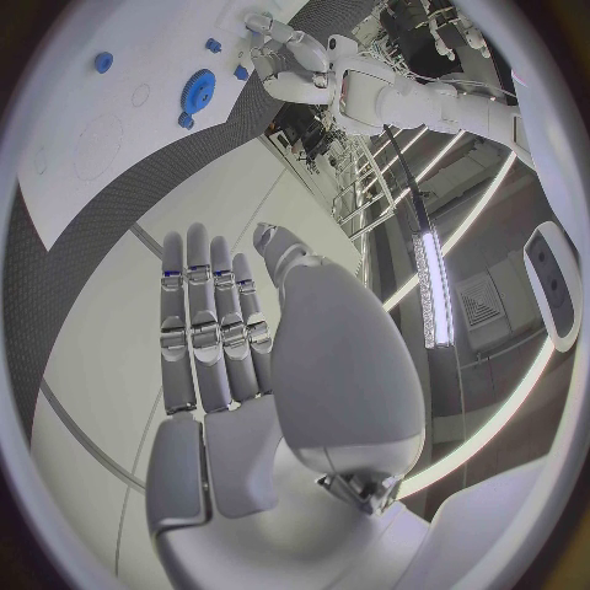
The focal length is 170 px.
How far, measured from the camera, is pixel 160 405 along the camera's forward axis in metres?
0.915

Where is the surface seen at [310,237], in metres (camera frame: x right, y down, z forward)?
(0.176, -0.395, 1.382)

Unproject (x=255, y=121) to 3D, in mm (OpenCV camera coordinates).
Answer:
(-122, -492, 455)

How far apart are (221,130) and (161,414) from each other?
1.443 m

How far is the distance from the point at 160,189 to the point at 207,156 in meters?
0.173

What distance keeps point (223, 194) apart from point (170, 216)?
0.410 metres

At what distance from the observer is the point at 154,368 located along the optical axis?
0.898m

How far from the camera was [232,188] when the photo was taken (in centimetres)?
112.6

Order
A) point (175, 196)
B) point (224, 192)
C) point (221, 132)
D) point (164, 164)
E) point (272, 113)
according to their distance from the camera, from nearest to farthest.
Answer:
point (164, 164) < point (221, 132) < point (272, 113) < point (175, 196) < point (224, 192)

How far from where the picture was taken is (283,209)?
4.372ft

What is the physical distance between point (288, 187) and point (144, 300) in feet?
4.203

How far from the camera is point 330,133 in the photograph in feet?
5.202

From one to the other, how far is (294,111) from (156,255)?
1765 mm

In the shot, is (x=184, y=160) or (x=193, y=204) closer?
(x=184, y=160)

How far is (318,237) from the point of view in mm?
1398

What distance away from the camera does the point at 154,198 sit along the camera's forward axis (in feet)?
0.900

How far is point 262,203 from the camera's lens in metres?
1.293

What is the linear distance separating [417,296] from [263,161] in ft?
7.846

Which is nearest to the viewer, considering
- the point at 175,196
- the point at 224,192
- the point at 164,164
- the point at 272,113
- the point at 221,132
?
the point at 164,164

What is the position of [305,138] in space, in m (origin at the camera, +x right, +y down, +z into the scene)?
(0.179, -1.436, 1.571)

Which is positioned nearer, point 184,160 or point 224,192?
point 184,160

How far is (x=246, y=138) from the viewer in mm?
525

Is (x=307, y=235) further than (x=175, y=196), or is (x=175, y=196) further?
(x=307, y=235)
